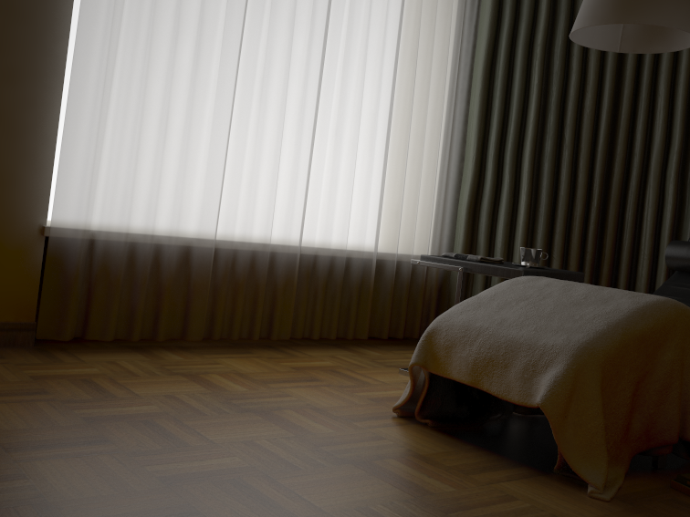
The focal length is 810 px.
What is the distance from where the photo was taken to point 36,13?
3.08m

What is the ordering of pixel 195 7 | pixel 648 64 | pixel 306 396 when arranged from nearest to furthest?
pixel 306 396
pixel 195 7
pixel 648 64

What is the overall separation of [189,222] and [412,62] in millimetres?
1471

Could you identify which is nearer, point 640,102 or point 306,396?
point 306,396

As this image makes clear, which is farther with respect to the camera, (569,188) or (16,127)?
(569,188)

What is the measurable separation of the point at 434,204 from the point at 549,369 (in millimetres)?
2196

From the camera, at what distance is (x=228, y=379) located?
303 centimetres

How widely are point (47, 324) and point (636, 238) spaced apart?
2993 mm

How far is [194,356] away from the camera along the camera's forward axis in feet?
11.2

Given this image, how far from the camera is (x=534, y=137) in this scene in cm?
424

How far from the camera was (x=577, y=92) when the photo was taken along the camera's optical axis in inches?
166

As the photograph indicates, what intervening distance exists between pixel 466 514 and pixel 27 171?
2.16 meters

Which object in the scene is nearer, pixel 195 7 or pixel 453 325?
pixel 453 325

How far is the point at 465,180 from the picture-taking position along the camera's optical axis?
4.36 m

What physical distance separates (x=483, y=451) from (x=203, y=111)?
1891 mm

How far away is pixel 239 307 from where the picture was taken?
3.65 m

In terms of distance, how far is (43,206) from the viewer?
3190 mm

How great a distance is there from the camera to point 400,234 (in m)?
4.23

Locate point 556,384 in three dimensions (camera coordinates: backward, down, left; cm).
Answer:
(-219, 34, -57)

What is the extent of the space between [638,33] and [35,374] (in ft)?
8.36

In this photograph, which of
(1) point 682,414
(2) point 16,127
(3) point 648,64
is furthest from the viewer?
(3) point 648,64

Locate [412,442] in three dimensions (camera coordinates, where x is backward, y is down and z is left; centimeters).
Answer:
(-246, 55, -20)

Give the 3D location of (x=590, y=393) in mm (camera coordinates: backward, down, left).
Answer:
(-2206, 364, -664)
